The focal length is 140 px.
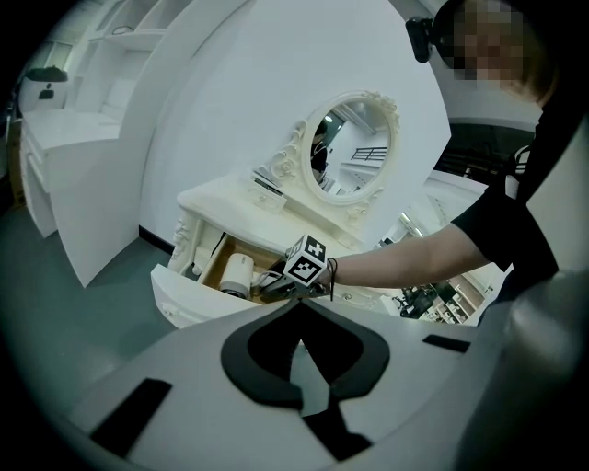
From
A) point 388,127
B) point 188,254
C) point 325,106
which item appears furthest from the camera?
point 388,127

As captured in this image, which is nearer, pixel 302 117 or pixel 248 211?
pixel 248 211

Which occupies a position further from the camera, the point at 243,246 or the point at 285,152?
the point at 285,152

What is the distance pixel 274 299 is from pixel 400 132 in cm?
105.8

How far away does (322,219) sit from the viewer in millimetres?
746

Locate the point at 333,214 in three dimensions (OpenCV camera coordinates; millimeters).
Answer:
(225, -105, 824)

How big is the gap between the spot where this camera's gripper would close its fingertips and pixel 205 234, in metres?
0.421

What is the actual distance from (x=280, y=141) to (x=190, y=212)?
21.60 inches

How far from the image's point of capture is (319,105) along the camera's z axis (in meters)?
0.547

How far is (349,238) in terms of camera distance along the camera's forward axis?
0.782 metres

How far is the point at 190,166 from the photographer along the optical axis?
0.612m

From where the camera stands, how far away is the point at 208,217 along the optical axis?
0.328 metres

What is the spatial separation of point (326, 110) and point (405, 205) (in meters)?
0.826

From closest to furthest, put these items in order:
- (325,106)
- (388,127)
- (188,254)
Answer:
1. (188,254)
2. (325,106)
3. (388,127)

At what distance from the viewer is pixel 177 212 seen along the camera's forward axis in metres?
0.715

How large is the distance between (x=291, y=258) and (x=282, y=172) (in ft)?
1.777

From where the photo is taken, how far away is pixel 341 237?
0.779 m

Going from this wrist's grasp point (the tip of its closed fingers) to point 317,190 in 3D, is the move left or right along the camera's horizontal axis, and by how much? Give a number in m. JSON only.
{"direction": "right", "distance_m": 0.110}

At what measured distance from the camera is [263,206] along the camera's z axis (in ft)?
1.754

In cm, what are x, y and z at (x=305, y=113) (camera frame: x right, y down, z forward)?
(4.3, -59.2, 57.0)

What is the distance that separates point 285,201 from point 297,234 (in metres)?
0.144

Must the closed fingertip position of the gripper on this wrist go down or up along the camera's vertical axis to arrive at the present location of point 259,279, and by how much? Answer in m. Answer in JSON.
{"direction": "down", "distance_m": 0.071}

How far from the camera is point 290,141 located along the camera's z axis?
2.029 ft

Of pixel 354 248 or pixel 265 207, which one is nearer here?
pixel 265 207

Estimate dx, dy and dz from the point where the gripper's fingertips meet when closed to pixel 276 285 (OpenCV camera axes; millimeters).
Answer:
(-57, 78, 216)

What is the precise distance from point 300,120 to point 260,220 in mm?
540

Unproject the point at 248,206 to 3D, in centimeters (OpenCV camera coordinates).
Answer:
(-17.2, -9.3, 48.6)
